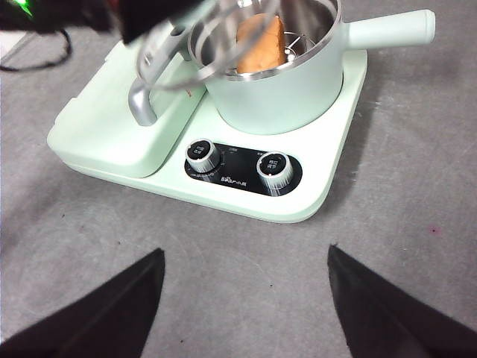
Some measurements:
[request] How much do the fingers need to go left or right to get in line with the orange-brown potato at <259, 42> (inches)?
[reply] 0.6 in right
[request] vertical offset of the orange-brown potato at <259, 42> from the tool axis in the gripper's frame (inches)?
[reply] 3.0 in up
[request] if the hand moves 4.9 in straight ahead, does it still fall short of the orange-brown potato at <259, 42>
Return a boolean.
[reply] true
